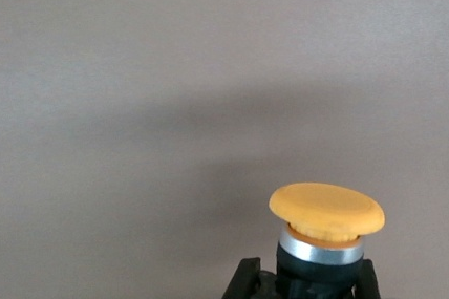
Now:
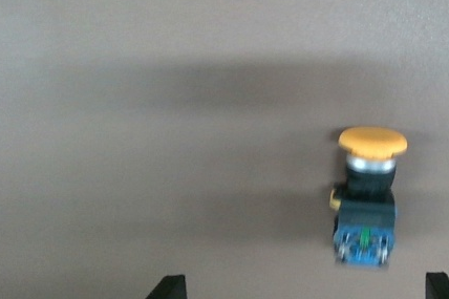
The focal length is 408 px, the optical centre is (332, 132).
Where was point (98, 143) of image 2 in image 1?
[222, 132]
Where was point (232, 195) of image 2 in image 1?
[334, 158]
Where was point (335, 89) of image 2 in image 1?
[405, 58]
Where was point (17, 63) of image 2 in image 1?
[152, 79]
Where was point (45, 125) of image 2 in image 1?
[178, 125]
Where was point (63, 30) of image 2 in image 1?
[186, 47]
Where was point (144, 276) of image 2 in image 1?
[270, 237]
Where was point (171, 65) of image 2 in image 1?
[274, 60]
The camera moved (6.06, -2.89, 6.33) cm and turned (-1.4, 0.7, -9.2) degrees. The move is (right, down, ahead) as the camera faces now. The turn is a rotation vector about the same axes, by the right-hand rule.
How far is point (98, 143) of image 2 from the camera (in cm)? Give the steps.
In image 1: (222, 132)
Lens distortion: small
With the camera's turn undone = (222, 132) rotated by (1.4, -0.7, 9.2) degrees = (219, 104)
Parallax in x = 219 − 98 = 121 px
Pixels from centre = 219 − 332 = -113 px
Depth = (focal length × move right − pixels from centre × move ahead) / parallax = (408 × 6.06 − (-113) × 6.33) / 121 = (2472.48 − (-715.29)) / 121 = 3187.77 / 121 = 26.3 cm
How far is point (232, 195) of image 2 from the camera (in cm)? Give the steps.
In image 1: (334, 158)
Lens distortion: small
With the camera's turn undone = (334, 158) rotated by (1.4, -0.7, 9.2) degrees = (326, 148)
Parallax in x = 326 − 232 = 94 px
Pixels from centre = 326 − 332 = -6 px
Depth = (focal length × move right − pixels from centre × move ahead) / parallax = (408 × 6.06 − (-6) × 6.33) / 94 = (2472.48 − (-37.98)) / 94 = 2510.46 / 94 = 26.7 cm
